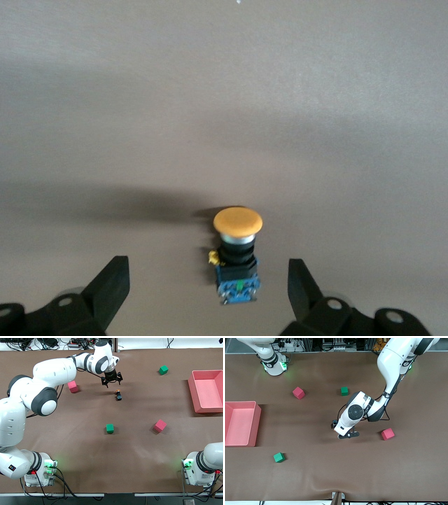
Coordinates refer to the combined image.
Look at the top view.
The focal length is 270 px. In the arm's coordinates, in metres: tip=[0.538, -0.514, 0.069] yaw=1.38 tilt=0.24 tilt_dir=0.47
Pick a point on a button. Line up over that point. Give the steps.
Button: at (237, 255)
Going straight down, the gripper lands at: (201, 220)
Error right in the picture ≈ 0.026 m
Error up in the picture ≈ -0.020 m
Picture right, in the arm's axes = (cos(yaw), sin(yaw)) = (cos(1.38), sin(1.38)) = (0.190, 0.982)
Picture up, in the arm's axes = (-sin(yaw), cos(yaw)) = (-0.982, 0.190)
Move = error right × picture right + error up × picture up = 0.026 × (0.190, 0.982) + (-0.020) × (-0.982, 0.190) = (0.025, 0.022) m
New position = tip + move = (0.538, -0.514) + (0.025, 0.022) = (0.563, -0.492) m
Length of the move = √(0.025² + 0.022²) = 0.033 m
Lined up before moving (within 0.02 m)? 0.033 ≥ 0.02, so no
